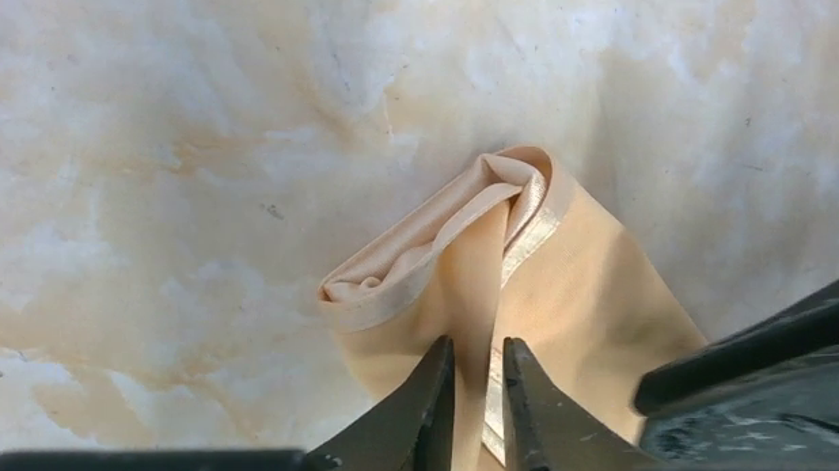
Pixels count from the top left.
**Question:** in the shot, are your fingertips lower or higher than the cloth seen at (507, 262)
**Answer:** lower

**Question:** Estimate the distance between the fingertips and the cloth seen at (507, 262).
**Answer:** 2.4 cm

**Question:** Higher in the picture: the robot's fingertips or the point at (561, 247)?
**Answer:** the point at (561, 247)

